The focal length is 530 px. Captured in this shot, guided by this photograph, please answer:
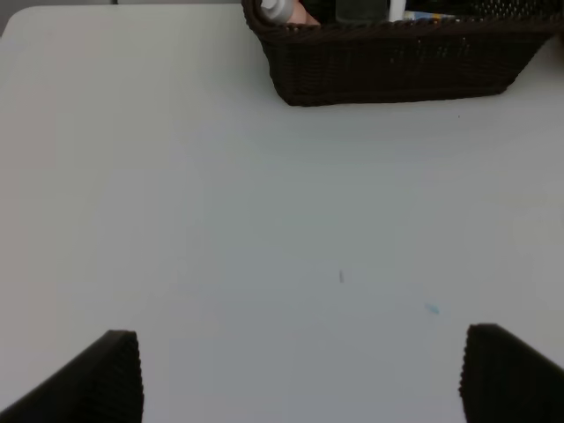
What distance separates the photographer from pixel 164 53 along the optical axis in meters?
0.591

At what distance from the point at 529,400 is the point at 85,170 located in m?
0.460

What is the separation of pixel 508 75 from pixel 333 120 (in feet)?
0.532

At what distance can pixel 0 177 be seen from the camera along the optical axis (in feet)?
1.578

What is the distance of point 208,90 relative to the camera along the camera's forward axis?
556 millimetres

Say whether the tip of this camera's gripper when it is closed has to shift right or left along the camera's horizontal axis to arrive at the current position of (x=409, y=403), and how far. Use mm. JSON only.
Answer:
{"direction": "right", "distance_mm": 80}

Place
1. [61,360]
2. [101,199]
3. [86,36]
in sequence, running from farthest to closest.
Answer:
1. [86,36]
2. [101,199]
3. [61,360]

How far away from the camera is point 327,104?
52.9 cm

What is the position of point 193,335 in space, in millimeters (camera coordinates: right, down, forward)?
(-69, 89, 394)

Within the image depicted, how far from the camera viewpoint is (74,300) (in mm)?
409

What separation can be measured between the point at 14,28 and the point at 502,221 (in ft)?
1.848

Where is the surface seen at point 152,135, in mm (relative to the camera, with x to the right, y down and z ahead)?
(-130, -76, 516)

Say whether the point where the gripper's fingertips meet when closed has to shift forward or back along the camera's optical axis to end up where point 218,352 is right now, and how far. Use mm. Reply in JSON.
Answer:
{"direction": "forward", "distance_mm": 262}

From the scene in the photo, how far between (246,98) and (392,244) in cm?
22.0

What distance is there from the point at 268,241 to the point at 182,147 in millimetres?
135

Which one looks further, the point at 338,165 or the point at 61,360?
the point at 338,165

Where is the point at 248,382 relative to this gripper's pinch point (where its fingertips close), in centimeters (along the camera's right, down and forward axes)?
(-3.0, 8.6, 25.0)

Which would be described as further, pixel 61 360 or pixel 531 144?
pixel 531 144

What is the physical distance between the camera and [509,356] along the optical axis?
102 millimetres

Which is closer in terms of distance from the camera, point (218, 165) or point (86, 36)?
point (218, 165)

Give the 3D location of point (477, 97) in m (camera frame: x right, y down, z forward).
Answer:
(0.190, -0.117, 0.537)

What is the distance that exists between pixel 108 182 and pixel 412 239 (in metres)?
0.271

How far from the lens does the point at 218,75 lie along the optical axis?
0.569 m

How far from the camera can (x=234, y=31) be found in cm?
61.5

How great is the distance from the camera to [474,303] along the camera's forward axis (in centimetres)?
41.2

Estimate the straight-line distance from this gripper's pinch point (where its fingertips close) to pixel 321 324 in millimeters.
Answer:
283

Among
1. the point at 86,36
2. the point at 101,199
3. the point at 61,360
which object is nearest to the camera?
the point at 61,360
